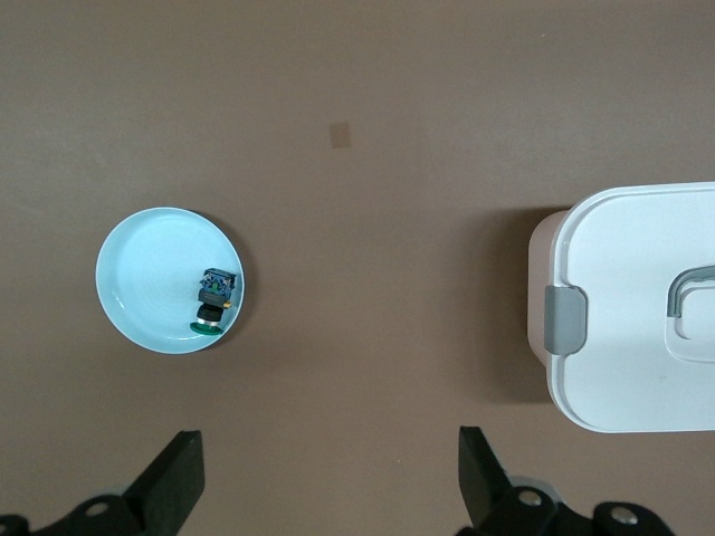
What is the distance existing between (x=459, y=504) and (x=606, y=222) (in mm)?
429

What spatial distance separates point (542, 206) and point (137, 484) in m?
0.525

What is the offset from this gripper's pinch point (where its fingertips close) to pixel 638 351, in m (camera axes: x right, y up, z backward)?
(0.269, -0.011, -0.236)

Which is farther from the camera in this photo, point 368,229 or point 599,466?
point 599,466

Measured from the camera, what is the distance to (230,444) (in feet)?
1.928

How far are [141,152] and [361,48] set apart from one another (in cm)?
29.7

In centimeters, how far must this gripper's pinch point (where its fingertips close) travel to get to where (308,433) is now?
45.1

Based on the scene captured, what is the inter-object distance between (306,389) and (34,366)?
1.208ft

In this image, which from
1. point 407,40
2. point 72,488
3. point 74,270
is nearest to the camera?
point 407,40

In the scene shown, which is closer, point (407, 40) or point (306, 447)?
point (407, 40)

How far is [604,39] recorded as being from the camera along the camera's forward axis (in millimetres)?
505

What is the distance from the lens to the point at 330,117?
52.3 cm

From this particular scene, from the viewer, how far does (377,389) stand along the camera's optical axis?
0.572m

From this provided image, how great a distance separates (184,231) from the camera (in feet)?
1.779

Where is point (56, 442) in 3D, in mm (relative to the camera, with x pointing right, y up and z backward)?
(-420, -235, -592)

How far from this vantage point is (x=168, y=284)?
1.819 feet

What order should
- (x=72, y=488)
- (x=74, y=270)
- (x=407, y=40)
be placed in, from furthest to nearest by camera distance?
(x=72, y=488) → (x=74, y=270) → (x=407, y=40)

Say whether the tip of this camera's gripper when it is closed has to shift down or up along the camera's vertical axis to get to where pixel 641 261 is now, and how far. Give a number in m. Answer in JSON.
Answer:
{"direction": "up", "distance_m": 0.072}

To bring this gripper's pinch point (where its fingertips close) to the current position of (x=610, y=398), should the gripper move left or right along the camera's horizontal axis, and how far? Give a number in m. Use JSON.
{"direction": "right", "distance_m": 0.247}

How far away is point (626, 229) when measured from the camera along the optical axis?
15.11 inches

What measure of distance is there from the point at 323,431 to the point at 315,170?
0.344 meters

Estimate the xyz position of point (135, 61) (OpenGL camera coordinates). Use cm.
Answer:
(-27.2, 25.4, -51.7)

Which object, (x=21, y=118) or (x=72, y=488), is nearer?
(x=21, y=118)

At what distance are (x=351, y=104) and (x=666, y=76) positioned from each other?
37.5cm

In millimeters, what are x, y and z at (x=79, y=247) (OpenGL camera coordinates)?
(-361, 33, -551)

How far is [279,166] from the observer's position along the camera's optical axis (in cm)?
53.2

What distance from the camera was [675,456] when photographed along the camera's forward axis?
57.8 centimetres
